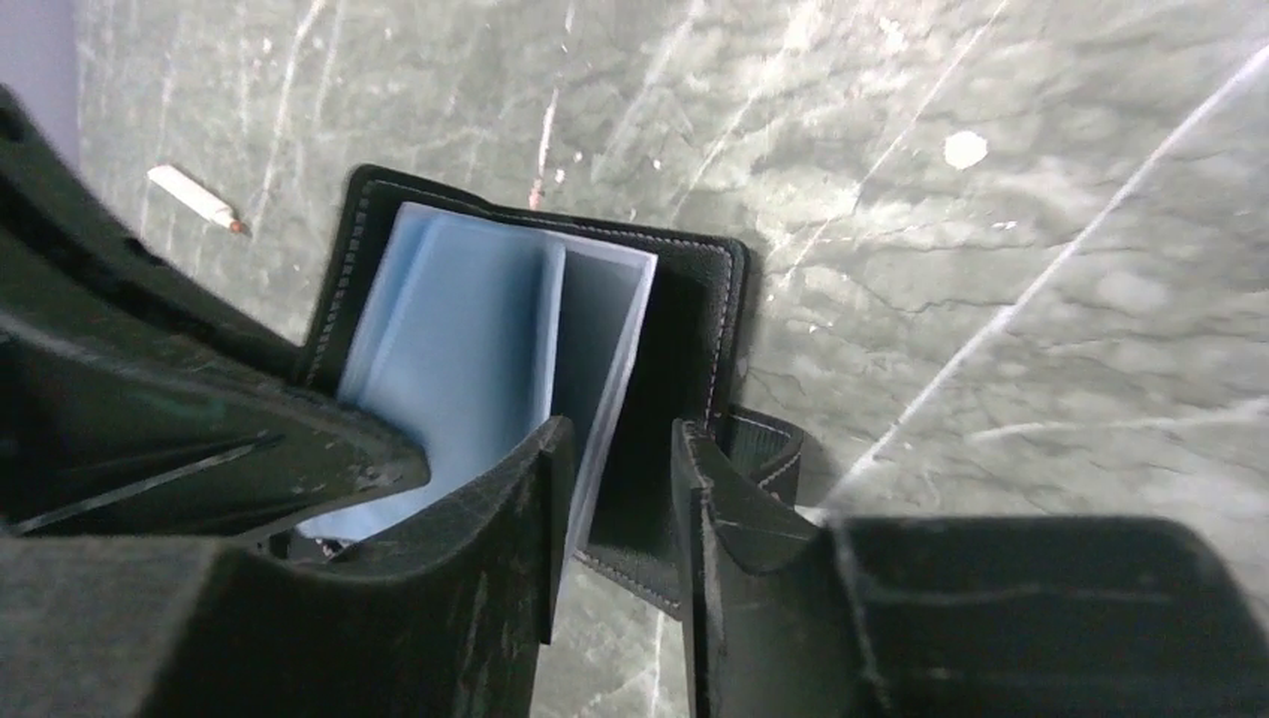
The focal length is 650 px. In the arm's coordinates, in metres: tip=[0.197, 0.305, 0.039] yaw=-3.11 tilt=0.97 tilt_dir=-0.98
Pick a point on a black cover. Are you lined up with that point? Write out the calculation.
Black cover: pixel (684, 365)
Spot straight below the gripper: (698, 416)
Gap right in the image ≈ -0.001 m
Gap up in the image ≈ 0.014 m
Image right, in the arm's axes = (cos(yaw), sin(yaw)) = (cos(-3.11), sin(-3.11)) = (-1.000, -0.032)
Image up, in the arm's axes = (-sin(yaw), cos(yaw)) = (0.032, -1.000)
Move = gap right × image right + gap up × image up = -0.001 × (-1.000, -0.032) + 0.014 × (0.032, -1.000) = (0.001, -0.014) m
New position = tip + move = (0.197, 0.305) + (0.001, -0.014) = (0.198, 0.291) m
Length of the move = √(0.001² + (-0.014)²) = 0.014 m
Lined up (within 0.02 m)? 0.014 < 0.02, so yes
